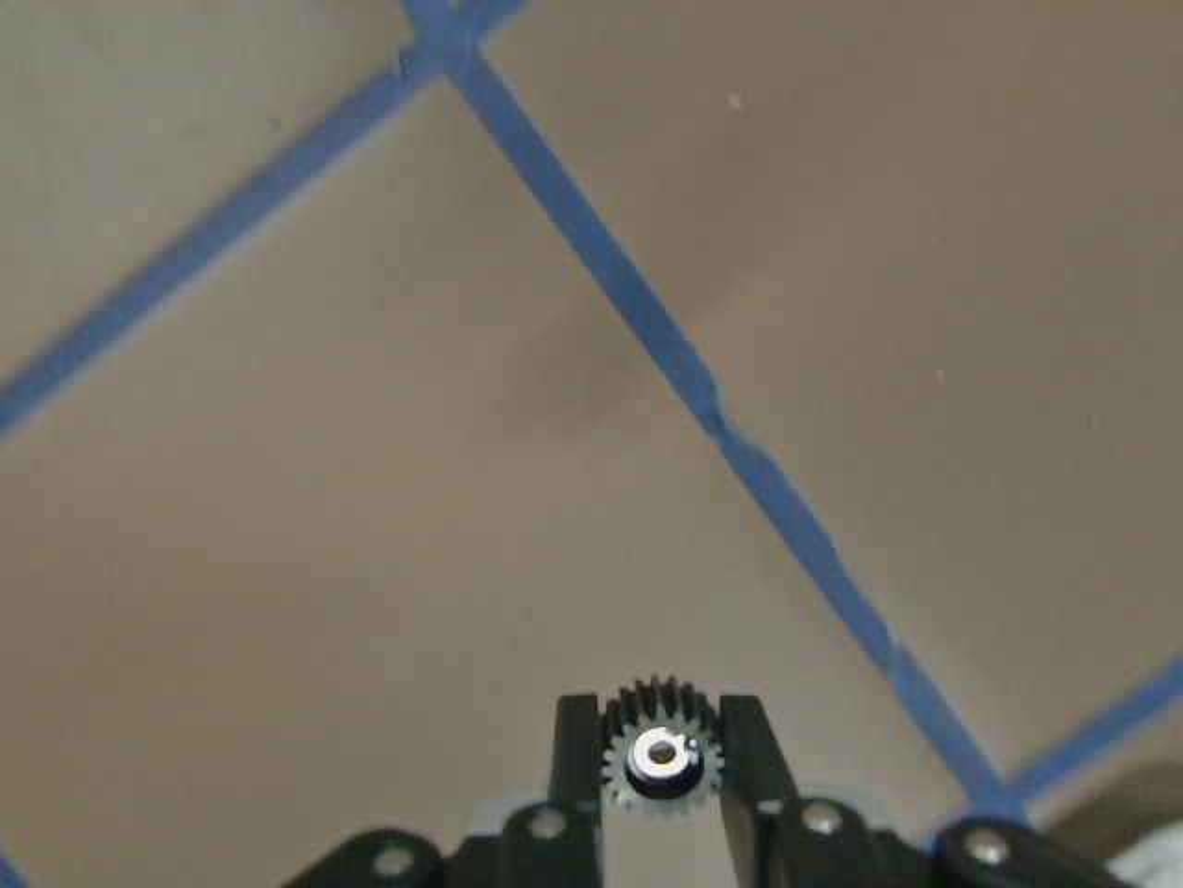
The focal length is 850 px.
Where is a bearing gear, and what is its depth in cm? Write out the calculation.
Location: (662, 757)
Opposite edges: (660, 812), (664, 683)
Size in pixels = √((664 − 660)² + (812 − 683)²) = 129 px
Real size ≈ 2.1 cm
Depth = focal length × real size ÷ size in pixels = 850 × 2.1 ÷ 129 = 13.8 cm
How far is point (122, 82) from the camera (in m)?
0.214
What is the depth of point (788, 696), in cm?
22.9
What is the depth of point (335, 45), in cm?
21.1
